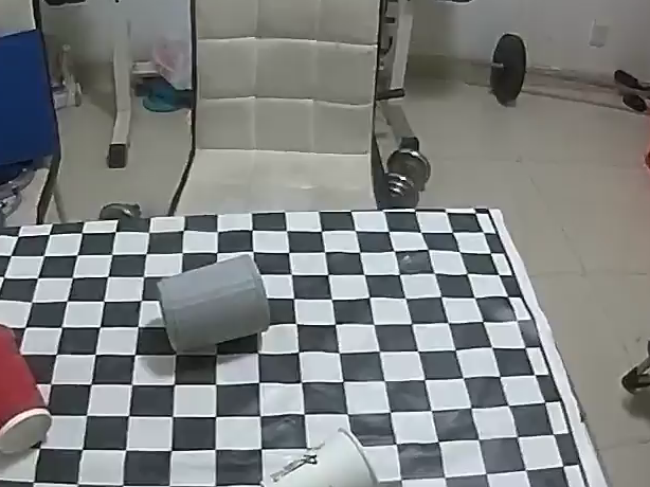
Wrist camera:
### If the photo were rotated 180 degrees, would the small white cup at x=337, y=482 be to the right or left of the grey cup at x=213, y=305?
left

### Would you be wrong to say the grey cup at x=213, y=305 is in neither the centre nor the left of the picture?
yes

